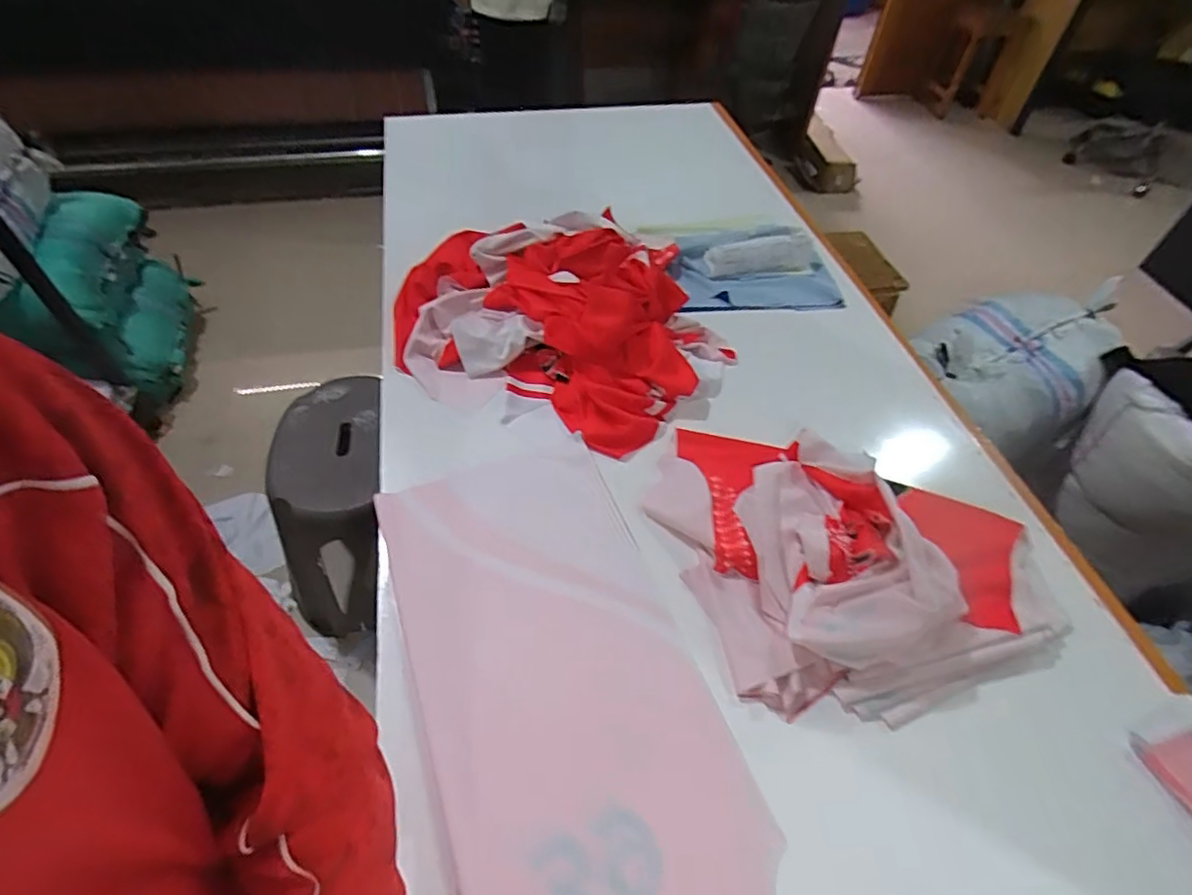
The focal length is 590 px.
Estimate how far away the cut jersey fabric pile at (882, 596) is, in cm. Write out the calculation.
Opposite edges: (650, 486), (1050, 657)
Real size: about 48.4 cm
Apparent size = sqrt((1050 - 650)^2 + (657 - 486)^2) = 435 px
Distance = focal length * real size / apparent size = 590 * 48.4 / 435 = 65.6 cm
